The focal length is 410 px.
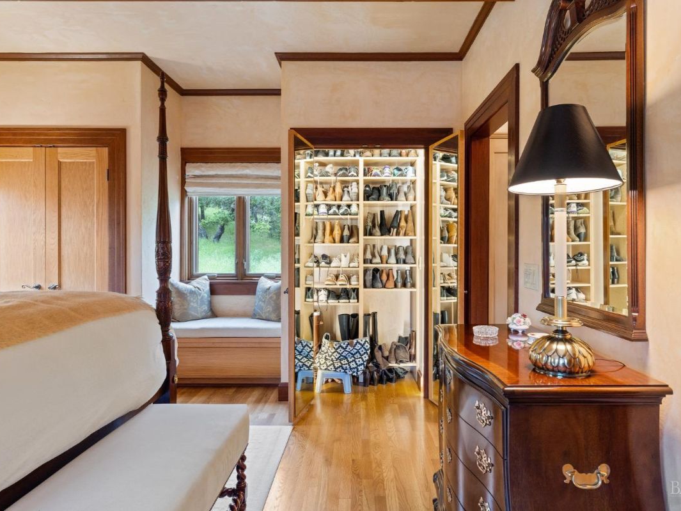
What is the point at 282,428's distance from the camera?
2807 mm

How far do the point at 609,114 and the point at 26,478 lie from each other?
2.02m

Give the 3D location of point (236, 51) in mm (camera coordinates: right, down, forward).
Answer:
(-805, -1591, 3201)

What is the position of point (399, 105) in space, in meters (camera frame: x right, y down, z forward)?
(0.46, -1.18, 3.19)

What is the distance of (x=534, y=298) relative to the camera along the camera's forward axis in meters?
1.88

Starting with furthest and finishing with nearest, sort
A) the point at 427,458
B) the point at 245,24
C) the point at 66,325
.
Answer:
1. the point at 245,24
2. the point at 427,458
3. the point at 66,325

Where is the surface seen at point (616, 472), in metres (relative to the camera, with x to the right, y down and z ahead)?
(0.68, 0.54, 0.98)

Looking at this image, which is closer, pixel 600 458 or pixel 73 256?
pixel 600 458

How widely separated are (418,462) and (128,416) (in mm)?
1556

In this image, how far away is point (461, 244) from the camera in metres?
2.91

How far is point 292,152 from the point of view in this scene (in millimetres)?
2933

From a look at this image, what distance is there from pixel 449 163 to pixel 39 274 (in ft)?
11.0

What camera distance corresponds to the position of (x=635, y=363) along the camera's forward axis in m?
1.17

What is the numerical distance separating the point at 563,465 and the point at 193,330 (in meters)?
3.22

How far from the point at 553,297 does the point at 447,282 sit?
147cm

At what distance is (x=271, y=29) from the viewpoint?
286 centimetres

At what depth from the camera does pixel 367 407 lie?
317cm

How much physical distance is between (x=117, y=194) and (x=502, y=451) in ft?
10.9

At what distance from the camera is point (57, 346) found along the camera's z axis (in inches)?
49.4

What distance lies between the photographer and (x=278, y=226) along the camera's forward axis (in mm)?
4224

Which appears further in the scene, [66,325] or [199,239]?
[199,239]

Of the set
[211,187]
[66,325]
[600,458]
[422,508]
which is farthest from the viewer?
[211,187]

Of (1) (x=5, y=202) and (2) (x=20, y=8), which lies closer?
(2) (x=20, y=8)
